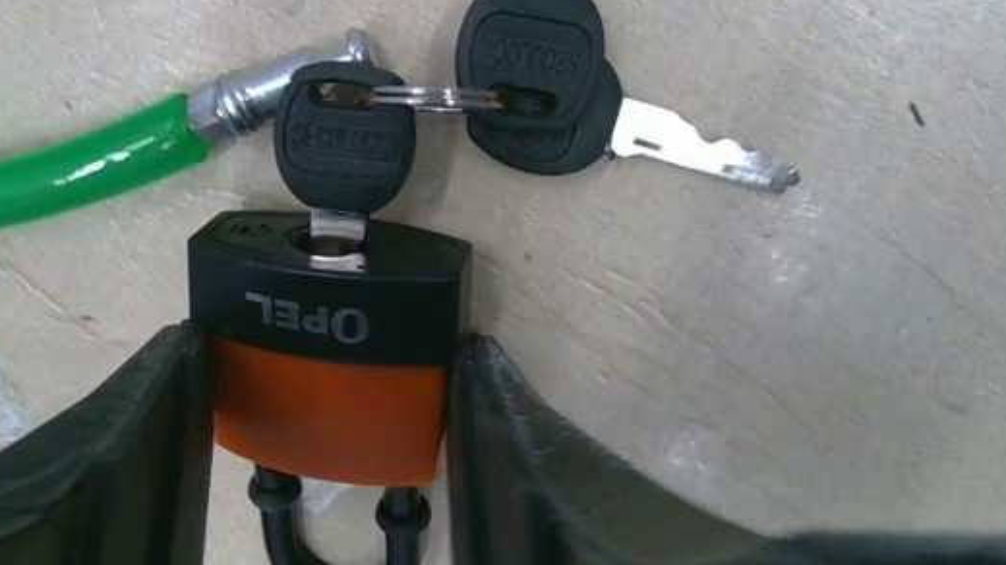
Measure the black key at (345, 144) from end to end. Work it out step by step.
Physical size ~ 2.3 cm
Opposite edges: (345, 64), (345, 213)
Size in pixels = 213 - 64 = 149 px
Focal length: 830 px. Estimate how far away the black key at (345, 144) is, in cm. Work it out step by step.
Distance = focal length * physical size / size in pixels = 830 * 2.3 / 149 = 12.8 cm
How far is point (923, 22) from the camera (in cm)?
12.6
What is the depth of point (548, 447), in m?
0.091
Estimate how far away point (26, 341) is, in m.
0.170
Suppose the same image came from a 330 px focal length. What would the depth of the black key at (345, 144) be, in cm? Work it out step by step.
Distance = focal length * physical size / size in pixels = 330 * 2.3 / 149 = 5.1 cm
